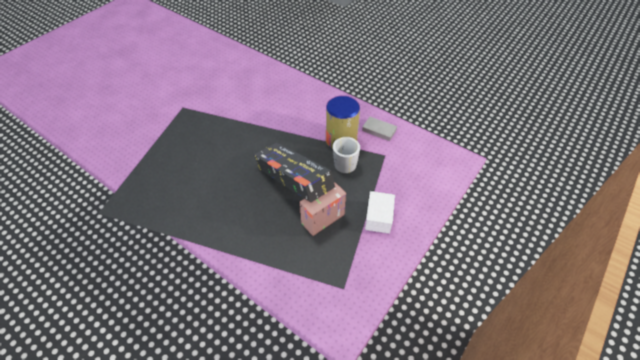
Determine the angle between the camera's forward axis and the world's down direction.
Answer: 38°
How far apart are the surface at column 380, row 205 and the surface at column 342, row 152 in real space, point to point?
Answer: 6.9 inches
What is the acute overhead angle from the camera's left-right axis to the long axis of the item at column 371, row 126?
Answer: 29°
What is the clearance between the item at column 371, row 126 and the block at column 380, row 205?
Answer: 7.2 inches
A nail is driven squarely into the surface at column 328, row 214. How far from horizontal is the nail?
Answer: 0°
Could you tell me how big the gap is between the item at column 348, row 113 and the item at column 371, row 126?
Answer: 0.9 inches
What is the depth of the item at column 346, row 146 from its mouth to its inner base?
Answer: 2.0 inches
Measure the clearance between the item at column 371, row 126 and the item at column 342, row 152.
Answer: 3.5 inches
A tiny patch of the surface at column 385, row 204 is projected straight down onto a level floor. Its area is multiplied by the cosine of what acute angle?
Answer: 0°
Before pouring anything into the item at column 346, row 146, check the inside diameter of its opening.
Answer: 2.0 inches
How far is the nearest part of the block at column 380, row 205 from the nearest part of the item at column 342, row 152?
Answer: 3.4 inches
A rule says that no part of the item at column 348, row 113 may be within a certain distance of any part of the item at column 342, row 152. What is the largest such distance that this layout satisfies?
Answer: 0.4 inches
